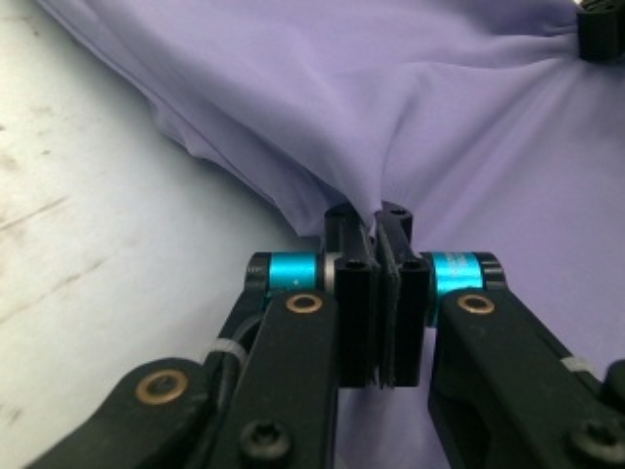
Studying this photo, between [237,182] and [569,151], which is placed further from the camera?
[569,151]

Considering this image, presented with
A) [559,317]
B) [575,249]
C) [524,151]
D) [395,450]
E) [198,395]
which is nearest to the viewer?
[198,395]

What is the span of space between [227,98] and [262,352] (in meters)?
0.071

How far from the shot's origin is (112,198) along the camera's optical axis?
123 millimetres

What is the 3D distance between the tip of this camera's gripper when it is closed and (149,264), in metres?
0.057

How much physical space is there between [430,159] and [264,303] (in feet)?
0.262

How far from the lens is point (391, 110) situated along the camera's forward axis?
139 mm

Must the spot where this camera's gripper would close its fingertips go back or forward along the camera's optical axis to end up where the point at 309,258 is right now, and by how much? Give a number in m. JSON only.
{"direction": "back", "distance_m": 0.027}

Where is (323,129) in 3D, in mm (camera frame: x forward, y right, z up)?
(105, 3, 26)

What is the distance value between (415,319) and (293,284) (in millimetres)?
24

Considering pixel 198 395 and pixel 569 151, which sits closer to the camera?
pixel 198 395

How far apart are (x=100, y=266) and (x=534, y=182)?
148mm

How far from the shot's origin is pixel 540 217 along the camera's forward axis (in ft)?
0.472

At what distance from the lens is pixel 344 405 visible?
0.088 metres

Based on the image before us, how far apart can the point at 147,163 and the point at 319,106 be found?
5.6cm

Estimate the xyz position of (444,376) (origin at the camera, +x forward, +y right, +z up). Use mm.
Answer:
(73, 23, -25)

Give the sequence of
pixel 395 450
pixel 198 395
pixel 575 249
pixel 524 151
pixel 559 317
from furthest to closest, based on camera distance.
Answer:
pixel 524 151, pixel 575 249, pixel 559 317, pixel 395 450, pixel 198 395

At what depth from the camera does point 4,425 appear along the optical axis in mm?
90

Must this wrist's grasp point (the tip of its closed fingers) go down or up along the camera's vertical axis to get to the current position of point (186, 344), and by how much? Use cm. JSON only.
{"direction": "down", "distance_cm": 2.0}

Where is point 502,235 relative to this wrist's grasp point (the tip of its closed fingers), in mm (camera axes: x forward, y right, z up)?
(19, 47, 7)

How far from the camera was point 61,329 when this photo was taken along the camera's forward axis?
0.102 meters

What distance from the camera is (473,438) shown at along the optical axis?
6.8 cm

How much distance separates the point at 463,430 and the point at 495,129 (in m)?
0.128

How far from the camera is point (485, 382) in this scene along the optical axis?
5.8 cm

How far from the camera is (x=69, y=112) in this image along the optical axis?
0.136 m

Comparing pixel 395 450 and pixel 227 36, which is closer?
pixel 395 450

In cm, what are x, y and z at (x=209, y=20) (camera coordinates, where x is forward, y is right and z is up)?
(15.4, -3.7, 7.7)
